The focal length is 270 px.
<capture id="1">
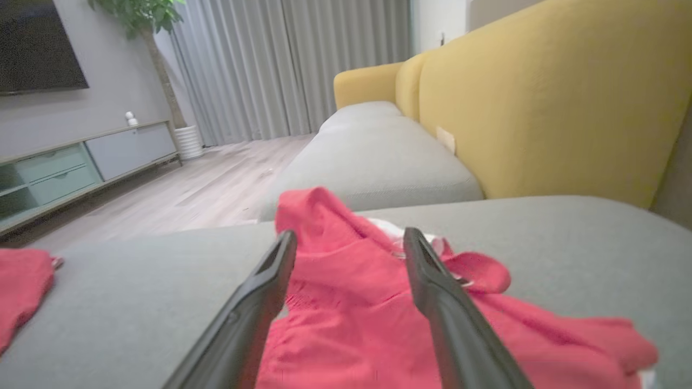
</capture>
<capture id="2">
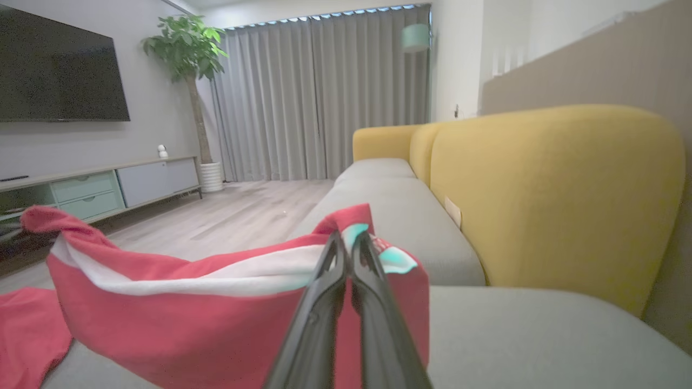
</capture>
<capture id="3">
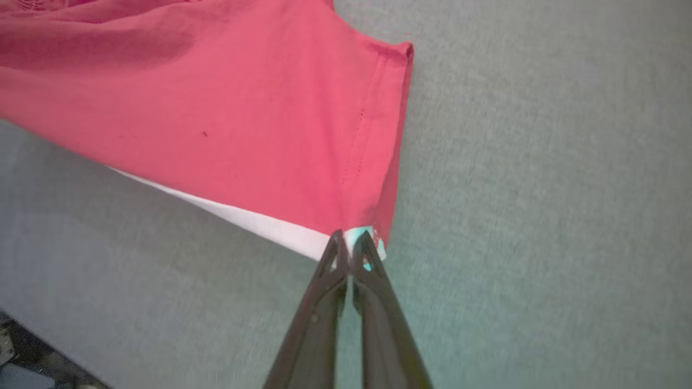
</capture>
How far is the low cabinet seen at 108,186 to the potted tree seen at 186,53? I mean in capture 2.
About 5.7 ft.
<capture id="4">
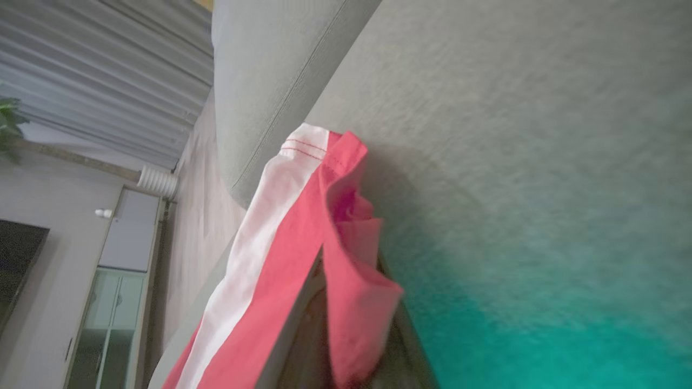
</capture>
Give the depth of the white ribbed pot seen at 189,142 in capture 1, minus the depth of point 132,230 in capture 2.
3.4 ft.
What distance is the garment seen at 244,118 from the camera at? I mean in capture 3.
About 0.6 ft.
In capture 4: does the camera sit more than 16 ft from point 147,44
No.
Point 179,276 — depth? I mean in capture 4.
About 6.3 ft.
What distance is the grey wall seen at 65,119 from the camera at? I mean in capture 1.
About 6.7 ft.
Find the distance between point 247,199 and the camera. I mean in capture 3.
About 0.5 ft.
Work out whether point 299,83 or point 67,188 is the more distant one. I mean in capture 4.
Point 67,188.
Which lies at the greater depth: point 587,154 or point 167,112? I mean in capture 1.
Point 167,112.
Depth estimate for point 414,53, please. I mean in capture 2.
About 10.9 ft.
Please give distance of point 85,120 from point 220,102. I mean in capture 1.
About 5.5 ft.
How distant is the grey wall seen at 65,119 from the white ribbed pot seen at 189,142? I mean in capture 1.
About 3.7 ft.
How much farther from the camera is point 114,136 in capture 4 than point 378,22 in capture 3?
9.5 ft.
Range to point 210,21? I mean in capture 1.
About 10.5 ft.
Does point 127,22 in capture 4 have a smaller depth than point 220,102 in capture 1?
Yes.
